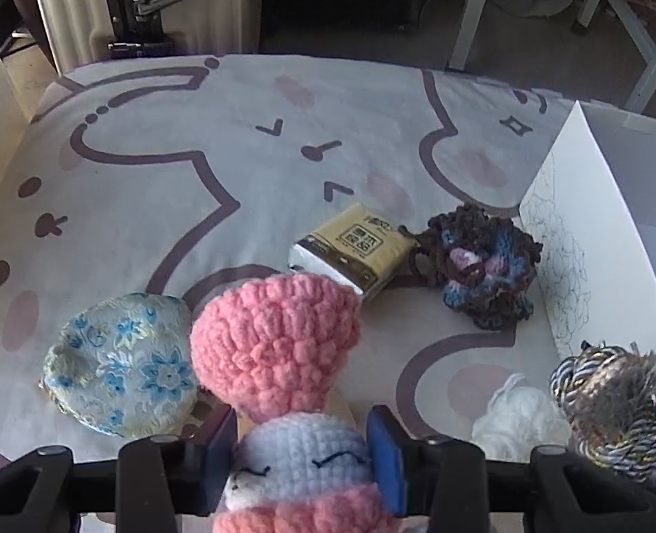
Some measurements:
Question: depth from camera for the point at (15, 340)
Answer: Roughly 295mm.

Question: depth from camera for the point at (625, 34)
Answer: Roughly 1041mm.

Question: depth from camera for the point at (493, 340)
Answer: Roughly 328mm.

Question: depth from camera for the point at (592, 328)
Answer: Roughly 282mm.

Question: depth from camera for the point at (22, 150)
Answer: Roughly 402mm.

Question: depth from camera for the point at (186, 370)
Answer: Roughly 268mm.

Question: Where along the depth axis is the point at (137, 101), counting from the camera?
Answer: Roughly 428mm.

